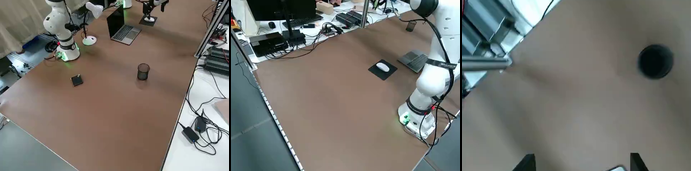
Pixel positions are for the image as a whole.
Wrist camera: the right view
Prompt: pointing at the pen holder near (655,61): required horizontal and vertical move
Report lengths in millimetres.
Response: 197 to the right, 128 up

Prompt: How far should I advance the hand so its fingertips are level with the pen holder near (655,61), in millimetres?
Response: 346

